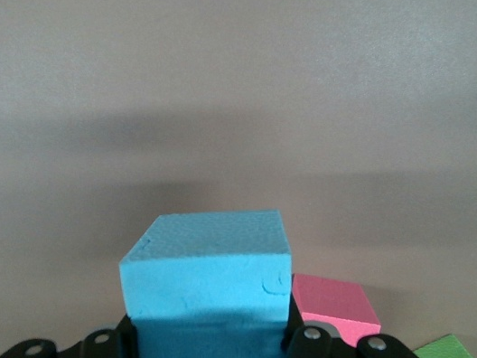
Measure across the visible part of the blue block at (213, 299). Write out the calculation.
Physical span ≈ 5.4 cm
Opposite edges: (125, 299), (288, 299)
Apparent span = 288 - 125 = 163 px
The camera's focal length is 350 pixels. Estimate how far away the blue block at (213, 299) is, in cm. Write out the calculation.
Depth = focal length * physical span / apparent span = 350 * 5.4 / 163 = 11.6 cm
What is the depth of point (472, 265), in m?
0.303
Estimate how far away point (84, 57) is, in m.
0.284
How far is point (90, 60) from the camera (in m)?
0.284
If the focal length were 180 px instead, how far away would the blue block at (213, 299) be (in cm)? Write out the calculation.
Depth = focal length * physical span / apparent span = 180 * 5.4 / 163 = 6.0 cm
